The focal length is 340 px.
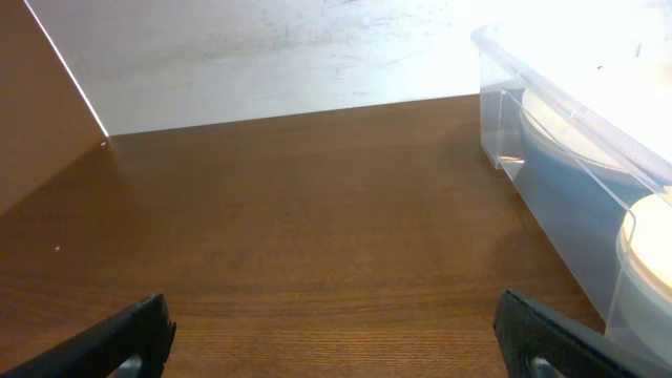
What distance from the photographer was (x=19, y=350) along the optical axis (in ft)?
0.94

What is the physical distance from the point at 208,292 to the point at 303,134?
0.30 meters

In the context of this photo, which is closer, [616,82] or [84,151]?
[616,82]

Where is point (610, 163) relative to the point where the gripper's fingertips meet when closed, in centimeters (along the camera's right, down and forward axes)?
(15.5, -4.9, 9.5)

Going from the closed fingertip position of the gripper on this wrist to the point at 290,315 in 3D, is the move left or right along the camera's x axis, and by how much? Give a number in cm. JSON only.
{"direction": "left", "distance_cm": 3.7}

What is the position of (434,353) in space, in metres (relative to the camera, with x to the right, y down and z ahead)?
(0.067, 0.112, 0.233)

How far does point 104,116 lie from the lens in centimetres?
65.4

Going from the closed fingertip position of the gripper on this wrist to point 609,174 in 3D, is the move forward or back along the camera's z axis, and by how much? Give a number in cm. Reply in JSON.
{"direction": "forward", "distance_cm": 9.9}

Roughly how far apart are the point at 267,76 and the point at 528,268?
48.6 cm

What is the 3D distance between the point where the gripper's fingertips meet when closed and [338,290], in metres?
0.20

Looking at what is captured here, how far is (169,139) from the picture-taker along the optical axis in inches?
24.34

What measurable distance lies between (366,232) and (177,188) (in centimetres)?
28.3

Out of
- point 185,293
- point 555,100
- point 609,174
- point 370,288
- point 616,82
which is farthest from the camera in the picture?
point 616,82

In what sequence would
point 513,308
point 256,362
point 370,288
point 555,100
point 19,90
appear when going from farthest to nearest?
point 19,90 > point 370,288 > point 256,362 > point 555,100 > point 513,308

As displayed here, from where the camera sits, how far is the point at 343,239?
13.26 inches

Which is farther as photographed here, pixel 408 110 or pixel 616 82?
pixel 408 110

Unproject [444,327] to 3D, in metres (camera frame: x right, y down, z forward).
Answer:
(0.078, 0.099, 0.246)

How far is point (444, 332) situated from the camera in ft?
0.80

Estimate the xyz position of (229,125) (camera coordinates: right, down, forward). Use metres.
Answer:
(-0.197, -0.119, 0.625)

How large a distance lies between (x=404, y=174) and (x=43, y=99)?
608 mm

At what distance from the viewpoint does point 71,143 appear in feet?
1.98

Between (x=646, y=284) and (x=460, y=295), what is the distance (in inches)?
4.63

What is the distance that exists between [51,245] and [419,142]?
47.8 centimetres

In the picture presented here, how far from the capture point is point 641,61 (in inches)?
14.06

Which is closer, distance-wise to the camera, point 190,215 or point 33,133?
point 190,215

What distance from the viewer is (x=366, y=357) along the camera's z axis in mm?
237

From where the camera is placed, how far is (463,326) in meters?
0.24
